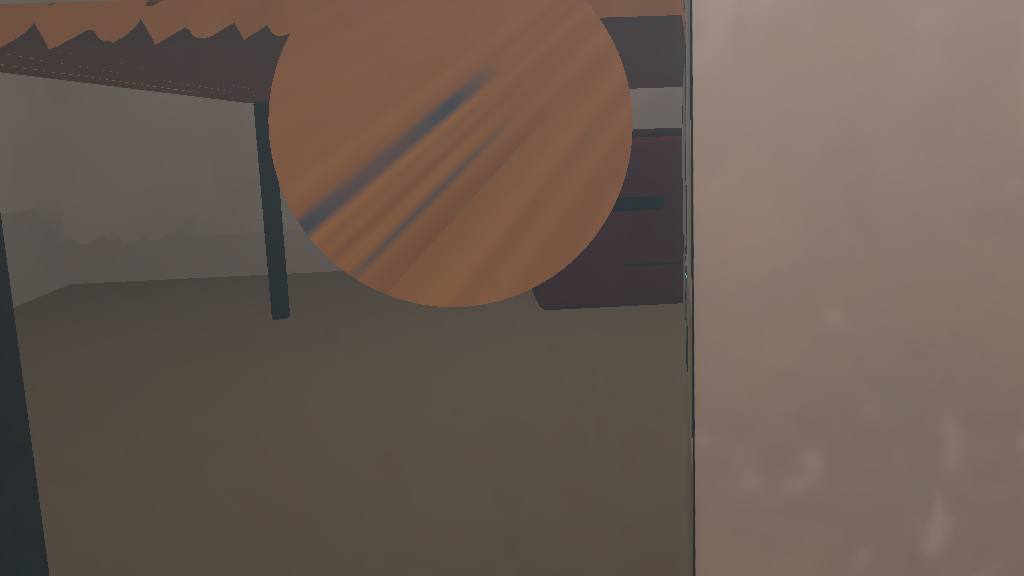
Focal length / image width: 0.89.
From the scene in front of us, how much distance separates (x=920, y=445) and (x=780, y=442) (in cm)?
5.3

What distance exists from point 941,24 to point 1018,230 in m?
0.079

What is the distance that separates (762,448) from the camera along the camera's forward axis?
1.116 ft

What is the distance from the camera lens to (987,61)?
32.1 centimetres

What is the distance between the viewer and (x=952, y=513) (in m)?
0.349

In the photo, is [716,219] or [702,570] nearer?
[716,219]

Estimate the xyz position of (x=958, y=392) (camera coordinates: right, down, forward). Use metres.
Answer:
(0.165, 0.039, 0.341)

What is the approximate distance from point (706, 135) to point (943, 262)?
99 millimetres

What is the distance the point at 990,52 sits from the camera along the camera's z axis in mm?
321

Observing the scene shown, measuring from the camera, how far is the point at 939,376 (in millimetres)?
340

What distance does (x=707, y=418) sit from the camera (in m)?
0.337

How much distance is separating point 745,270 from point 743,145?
0.044 m

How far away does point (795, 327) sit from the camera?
333 mm

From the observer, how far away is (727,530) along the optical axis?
345mm

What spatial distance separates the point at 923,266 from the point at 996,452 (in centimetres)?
7.8

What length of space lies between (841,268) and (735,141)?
60mm

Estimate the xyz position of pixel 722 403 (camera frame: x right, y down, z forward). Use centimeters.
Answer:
(7.7, 4.2, 33.6)

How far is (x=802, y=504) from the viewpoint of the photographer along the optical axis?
34.5 cm

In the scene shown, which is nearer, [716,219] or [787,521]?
[716,219]

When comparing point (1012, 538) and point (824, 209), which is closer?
point (824, 209)

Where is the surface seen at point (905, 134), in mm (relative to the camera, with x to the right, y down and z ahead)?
(138, -54, 324)
